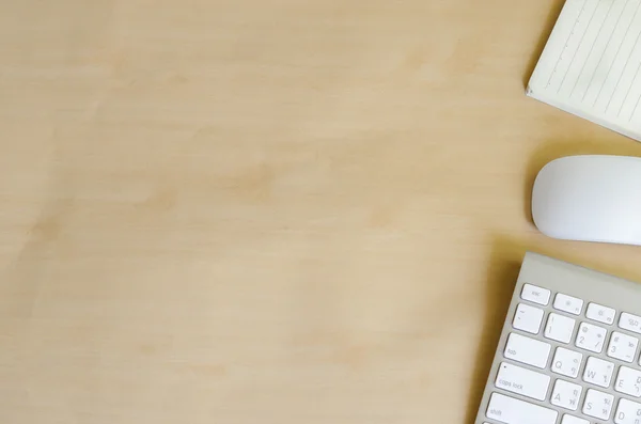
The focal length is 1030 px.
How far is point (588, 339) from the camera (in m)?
0.580
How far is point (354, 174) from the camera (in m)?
0.626
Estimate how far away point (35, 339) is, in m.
0.603
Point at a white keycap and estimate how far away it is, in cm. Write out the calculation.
Position in the image: (522, 381)
Edges: (497, 374), (547, 389)
Span in pixels = √((547 - 497)² + (389 - 374)²) = 52 px
Real span ≈ 2.9 cm
Depth = focal length × real span / span in pixels = 1030 × 2.9 / 52 = 57.4 cm
